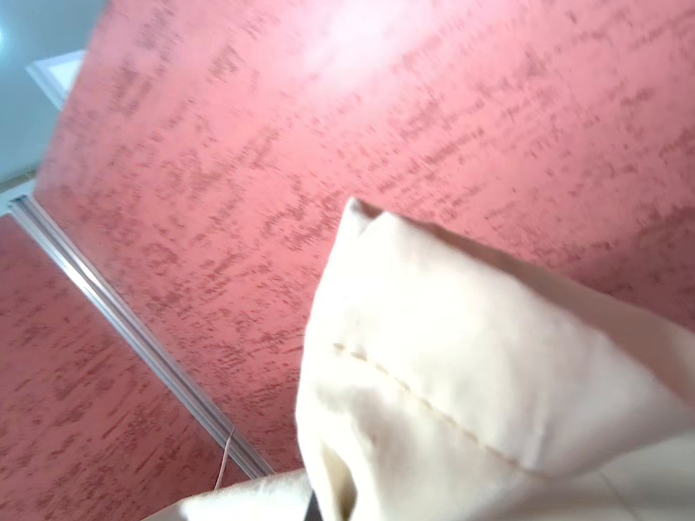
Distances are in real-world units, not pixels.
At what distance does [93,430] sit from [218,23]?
0.69 meters

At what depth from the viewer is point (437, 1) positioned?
0.32 metres

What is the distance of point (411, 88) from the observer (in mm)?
365

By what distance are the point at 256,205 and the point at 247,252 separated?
0.257ft

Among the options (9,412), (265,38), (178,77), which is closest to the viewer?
(265,38)

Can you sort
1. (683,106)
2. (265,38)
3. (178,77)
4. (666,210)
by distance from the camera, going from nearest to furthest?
1. (683,106)
2. (666,210)
3. (265,38)
4. (178,77)

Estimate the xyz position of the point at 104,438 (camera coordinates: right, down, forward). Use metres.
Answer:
(-0.451, 0.308, 0.729)

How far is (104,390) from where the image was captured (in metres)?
0.76

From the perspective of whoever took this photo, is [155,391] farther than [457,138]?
Yes

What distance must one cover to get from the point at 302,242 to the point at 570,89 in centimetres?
31.4

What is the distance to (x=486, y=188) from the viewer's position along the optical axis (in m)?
0.39

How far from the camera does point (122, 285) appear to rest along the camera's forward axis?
0.75 m

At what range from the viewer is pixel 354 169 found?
42.6 cm

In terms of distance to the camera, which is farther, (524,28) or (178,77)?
(178,77)

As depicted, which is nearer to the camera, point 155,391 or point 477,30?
point 477,30

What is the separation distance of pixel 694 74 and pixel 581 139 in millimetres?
76

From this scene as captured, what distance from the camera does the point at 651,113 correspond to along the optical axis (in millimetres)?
314

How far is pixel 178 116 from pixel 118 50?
0.315 feet

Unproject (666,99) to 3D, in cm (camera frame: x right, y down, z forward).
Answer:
(23.6, -11.2, 30.7)

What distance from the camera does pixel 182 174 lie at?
52.6 centimetres

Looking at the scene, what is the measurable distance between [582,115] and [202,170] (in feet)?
1.36

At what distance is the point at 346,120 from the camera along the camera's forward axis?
0.40 m

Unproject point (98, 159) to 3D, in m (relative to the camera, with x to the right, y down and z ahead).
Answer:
(-0.367, -0.139, 0.581)
